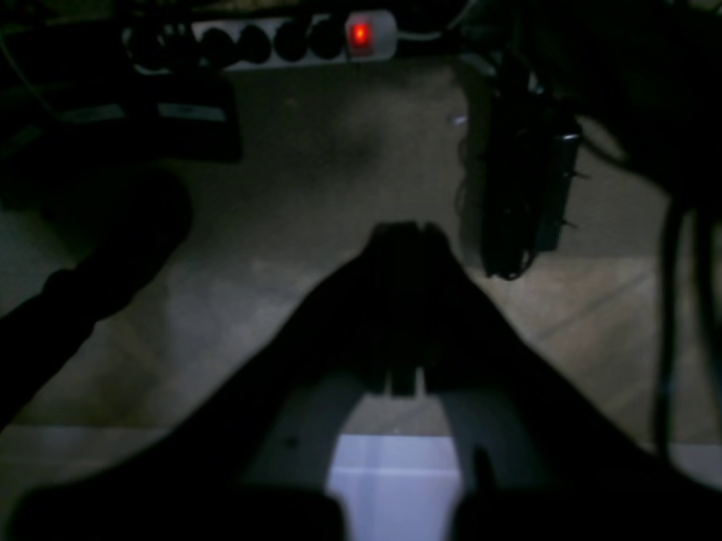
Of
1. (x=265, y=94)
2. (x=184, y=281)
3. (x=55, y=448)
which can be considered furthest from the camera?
(x=55, y=448)

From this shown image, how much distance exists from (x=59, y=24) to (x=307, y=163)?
0.345 meters

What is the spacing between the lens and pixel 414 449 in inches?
42.47

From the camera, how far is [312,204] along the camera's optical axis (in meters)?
0.712

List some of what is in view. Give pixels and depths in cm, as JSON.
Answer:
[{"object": "red light", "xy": [360, 34], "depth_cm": 45.5}]

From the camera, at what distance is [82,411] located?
1.183 m

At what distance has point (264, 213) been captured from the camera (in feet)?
2.413

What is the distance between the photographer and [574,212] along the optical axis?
2.264 ft

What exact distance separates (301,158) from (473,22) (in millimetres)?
322

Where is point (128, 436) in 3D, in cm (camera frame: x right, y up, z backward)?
(-64.9, -46.7, -120.2)

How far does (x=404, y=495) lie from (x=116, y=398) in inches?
31.06

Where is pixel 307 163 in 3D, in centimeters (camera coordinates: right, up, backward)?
(-8.4, 17.2, -67.0)

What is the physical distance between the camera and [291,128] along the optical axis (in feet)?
2.102

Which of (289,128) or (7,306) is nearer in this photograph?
(289,128)

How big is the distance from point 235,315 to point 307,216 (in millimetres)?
303

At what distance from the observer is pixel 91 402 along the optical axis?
115.2 cm

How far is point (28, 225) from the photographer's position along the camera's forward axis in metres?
0.815

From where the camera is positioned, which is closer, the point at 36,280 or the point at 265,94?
the point at 265,94
